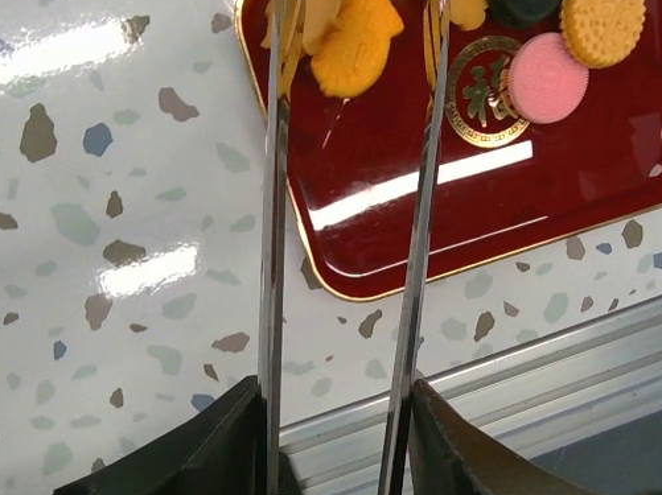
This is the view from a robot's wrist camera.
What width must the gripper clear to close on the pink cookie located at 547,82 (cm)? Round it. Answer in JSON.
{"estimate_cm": 4}
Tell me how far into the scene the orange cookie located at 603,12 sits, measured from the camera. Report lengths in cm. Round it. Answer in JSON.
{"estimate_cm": 25}
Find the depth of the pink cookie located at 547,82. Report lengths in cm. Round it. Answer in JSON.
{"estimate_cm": 27}
